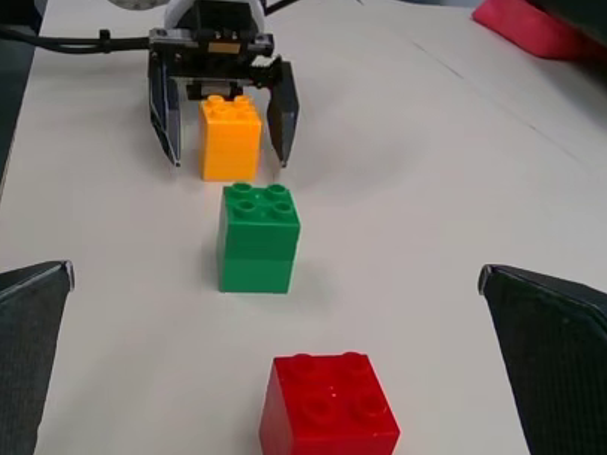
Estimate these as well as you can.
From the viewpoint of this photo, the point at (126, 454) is 7.3 inches away.
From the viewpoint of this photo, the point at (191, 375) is 8.6 inches away.
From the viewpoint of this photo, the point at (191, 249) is 11.1 inches away.
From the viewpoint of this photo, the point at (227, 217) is 9.7 inches away.
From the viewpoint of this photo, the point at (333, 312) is 10.5 inches away.
